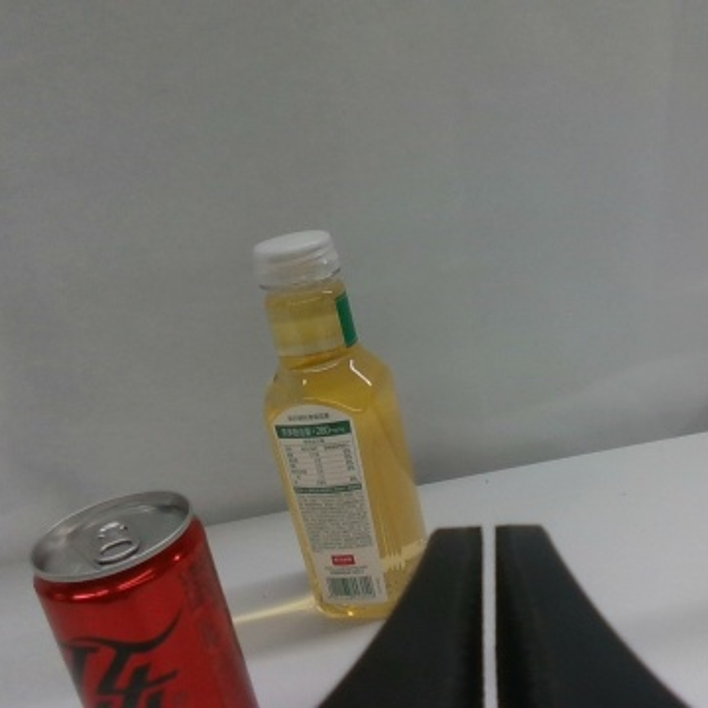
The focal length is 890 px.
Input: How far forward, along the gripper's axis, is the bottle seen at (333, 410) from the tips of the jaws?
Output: about 295 millimeters
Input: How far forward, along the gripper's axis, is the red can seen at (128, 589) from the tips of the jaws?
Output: about 159 millimeters
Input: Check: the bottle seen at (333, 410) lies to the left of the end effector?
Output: yes
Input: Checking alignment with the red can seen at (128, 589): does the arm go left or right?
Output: left
